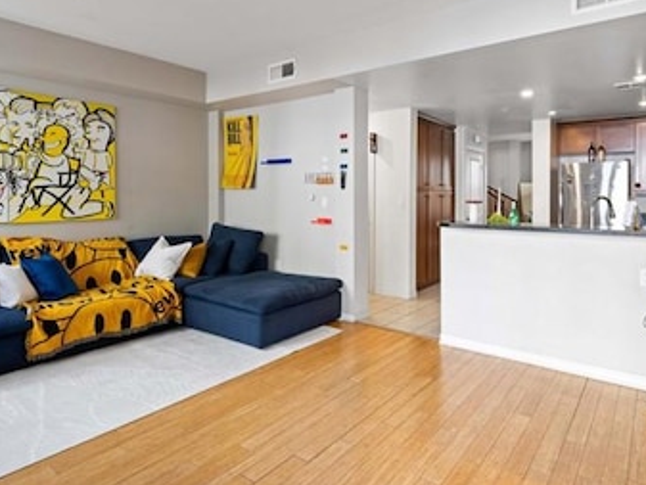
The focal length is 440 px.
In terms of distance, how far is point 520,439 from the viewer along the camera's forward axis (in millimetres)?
2288

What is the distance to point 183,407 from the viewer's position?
2.82m

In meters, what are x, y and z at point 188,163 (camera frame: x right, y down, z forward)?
(-1.60, -1.02, 5.45)

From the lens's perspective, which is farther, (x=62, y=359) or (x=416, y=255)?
(x=416, y=255)

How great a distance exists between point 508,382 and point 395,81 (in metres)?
2.72

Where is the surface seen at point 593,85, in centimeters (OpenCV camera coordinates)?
(263, -154, 383)

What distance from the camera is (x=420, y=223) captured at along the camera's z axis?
557 cm

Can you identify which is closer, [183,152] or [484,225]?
[484,225]

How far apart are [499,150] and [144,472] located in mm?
8321

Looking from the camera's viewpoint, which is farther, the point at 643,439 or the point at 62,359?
the point at 62,359

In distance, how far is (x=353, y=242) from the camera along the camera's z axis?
14.2 ft

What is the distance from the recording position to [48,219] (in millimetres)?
4343

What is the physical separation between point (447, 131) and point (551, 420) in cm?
453

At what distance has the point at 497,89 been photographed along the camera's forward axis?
4098 mm

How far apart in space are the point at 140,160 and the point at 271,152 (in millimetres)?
1423

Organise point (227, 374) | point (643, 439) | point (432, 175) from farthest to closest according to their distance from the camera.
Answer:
point (432, 175) > point (227, 374) > point (643, 439)

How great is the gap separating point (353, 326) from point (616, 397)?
223 centimetres

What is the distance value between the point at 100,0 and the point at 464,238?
3.35m

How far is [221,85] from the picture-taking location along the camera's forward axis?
16.3ft

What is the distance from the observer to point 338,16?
11.0ft

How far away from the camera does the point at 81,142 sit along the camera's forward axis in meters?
4.47

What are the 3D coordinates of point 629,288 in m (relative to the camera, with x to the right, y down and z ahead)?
(2.03, 0.28, 2.73)

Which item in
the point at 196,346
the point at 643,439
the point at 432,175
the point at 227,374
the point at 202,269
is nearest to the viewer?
the point at 643,439
